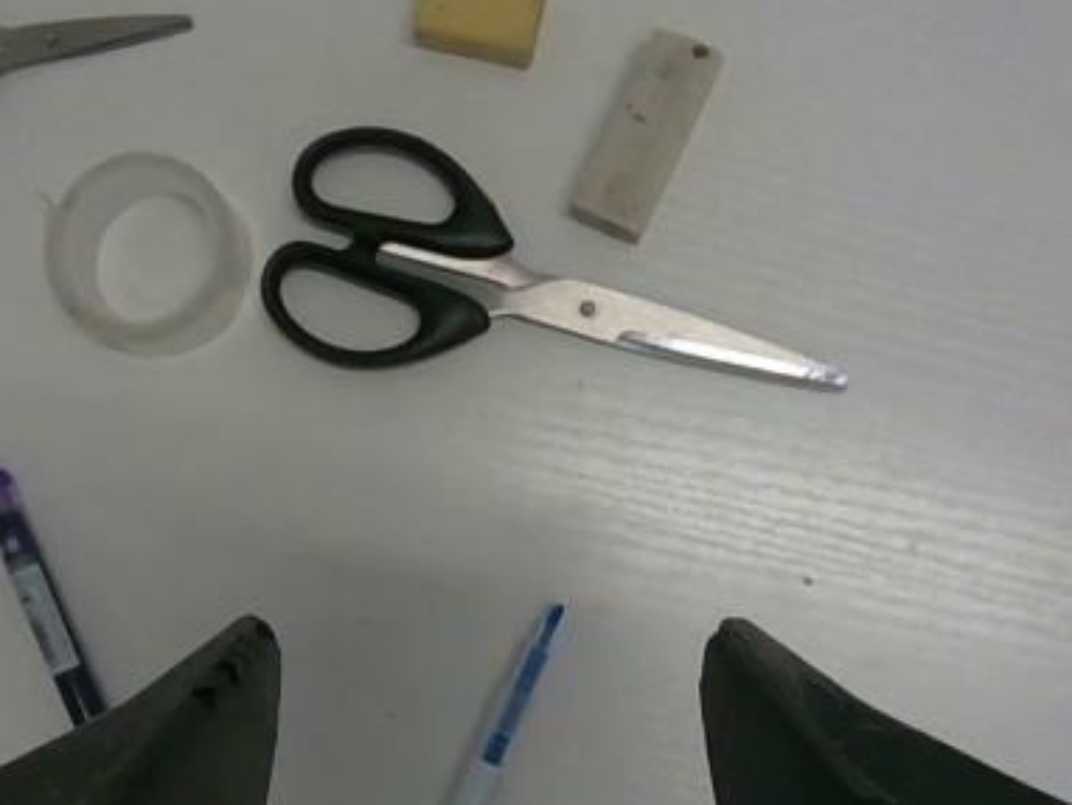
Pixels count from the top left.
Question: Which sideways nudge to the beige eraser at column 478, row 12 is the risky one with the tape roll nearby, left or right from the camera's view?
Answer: Left.

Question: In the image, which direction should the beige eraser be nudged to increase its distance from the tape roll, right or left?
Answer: Right.

